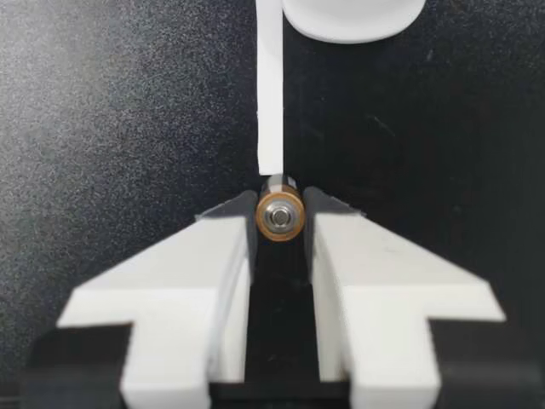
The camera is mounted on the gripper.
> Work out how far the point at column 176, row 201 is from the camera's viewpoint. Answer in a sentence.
Relative to the camera, the point at column 176, row 201 sits at a depth of 19.7 cm.
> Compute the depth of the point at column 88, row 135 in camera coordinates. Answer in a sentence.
In this image, the depth of the point at column 88, row 135 is roughly 19.3 cm.
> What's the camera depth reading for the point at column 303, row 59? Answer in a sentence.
Measured from the camera, the point at column 303, row 59 is 18.7 cm away.
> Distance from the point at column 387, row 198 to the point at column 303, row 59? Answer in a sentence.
Going straight from the point at column 303, row 59 to the point at column 387, row 198 covers 5.8 cm.
